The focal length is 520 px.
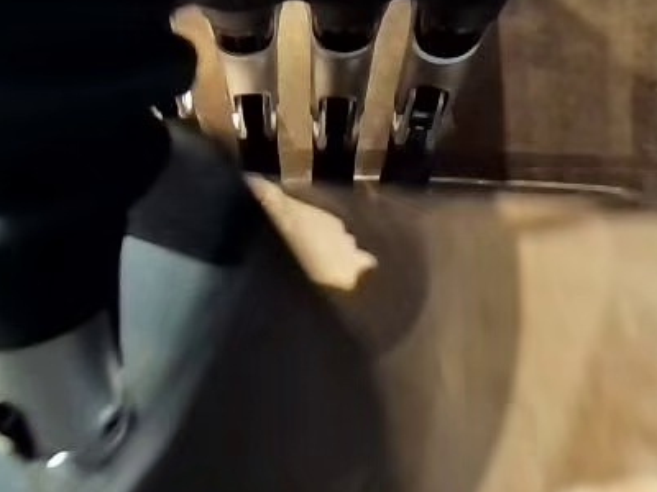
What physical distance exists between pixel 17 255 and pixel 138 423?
0.063 meters

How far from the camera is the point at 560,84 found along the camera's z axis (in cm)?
14.6

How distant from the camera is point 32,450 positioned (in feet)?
0.258

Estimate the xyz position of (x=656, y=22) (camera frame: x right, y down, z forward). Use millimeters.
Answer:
(80, -55, 132)

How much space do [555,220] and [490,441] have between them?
0.064m

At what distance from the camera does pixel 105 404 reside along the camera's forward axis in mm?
82

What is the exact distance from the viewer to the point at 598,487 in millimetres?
112

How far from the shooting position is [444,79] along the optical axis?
0.117 metres

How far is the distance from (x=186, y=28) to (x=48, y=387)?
93mm

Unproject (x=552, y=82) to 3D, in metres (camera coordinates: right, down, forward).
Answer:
(0.061, -0.045, 0.146)

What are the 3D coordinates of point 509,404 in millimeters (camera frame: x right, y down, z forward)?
(41, 36, 121)

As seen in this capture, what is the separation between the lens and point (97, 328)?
0.237ft

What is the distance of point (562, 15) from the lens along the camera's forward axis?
0.444 ft

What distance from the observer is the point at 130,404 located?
0.339ft

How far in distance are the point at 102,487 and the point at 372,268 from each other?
7.9 centimetres

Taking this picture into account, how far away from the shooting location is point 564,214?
14.7cm
